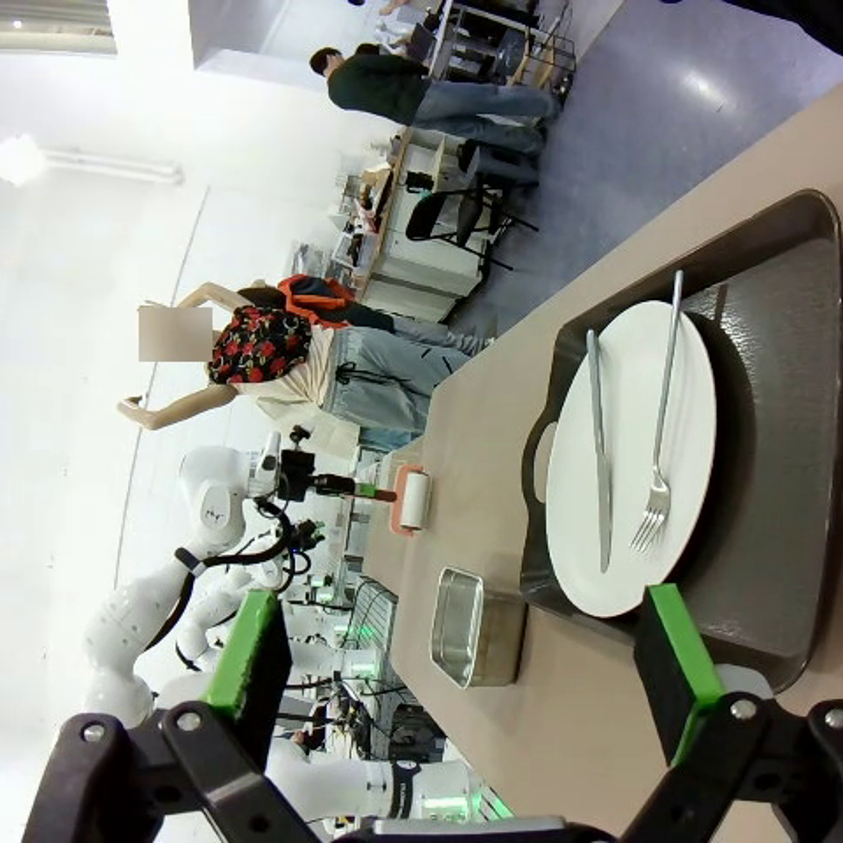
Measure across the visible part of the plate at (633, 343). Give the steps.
True size ~ 25.2 cm
Edges: (600, 614), (662, 303)
Apparent size = sqrt((662 - 600)**2 + (614 - 303)**2) = 317 px
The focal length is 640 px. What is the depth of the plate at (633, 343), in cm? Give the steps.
Depth = focal length * true size / apparent size = 640 * 25.2 / 317 = 50.9 cm
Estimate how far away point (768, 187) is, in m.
0.41
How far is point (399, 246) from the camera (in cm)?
400.6
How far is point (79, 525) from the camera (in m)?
3.66
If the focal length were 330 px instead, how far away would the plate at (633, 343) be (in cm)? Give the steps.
Depth = focal length * true size / apparent size = 330 * 25.2 / 317 = 26.2 cm
